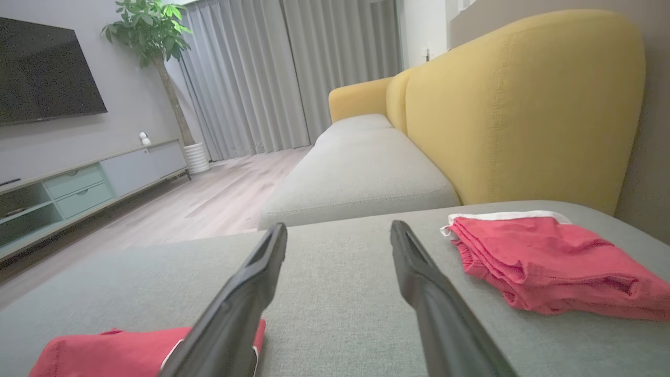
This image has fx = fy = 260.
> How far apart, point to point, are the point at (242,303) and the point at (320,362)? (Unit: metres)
Estimated: 0.187 m.
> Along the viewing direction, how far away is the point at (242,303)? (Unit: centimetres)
Close to 7.3 cm.
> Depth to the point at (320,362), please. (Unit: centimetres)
About 22.5 cm from the camera.
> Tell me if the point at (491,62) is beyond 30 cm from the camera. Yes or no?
Yes
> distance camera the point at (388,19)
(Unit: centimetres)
About 320.8 cm.
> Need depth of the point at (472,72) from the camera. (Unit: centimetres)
Close to 57.2 cm.
